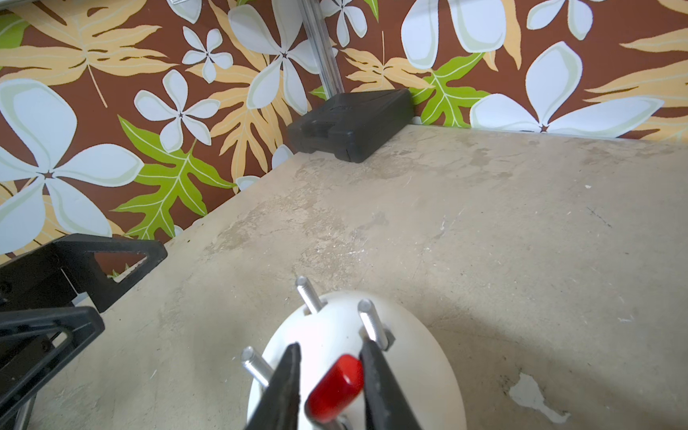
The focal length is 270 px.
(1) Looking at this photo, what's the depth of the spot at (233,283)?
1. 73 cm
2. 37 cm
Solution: 2
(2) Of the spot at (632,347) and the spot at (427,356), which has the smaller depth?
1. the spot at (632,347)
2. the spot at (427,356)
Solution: 2
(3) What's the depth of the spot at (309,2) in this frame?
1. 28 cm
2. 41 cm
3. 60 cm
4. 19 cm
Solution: 3
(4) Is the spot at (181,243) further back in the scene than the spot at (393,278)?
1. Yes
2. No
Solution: 1
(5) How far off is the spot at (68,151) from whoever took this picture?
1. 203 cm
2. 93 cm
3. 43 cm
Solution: 3
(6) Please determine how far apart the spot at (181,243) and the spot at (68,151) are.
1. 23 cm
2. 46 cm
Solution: 1
